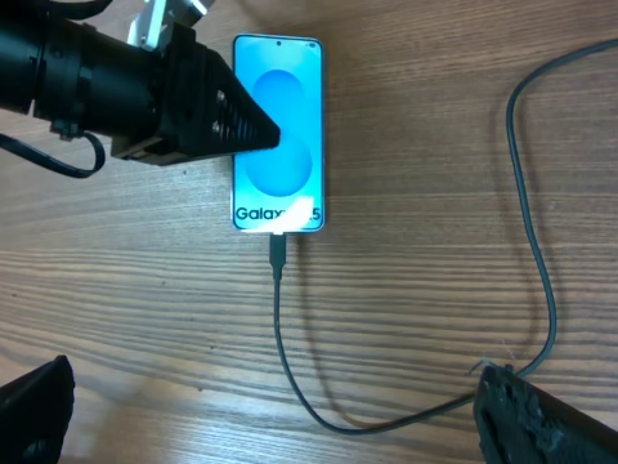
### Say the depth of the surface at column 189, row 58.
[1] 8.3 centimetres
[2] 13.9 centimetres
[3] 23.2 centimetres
3

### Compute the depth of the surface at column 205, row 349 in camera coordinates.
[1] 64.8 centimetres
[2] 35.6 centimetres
2

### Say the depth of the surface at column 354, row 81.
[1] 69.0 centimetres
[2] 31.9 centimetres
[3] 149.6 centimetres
2

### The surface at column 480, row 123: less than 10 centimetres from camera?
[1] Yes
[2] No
2

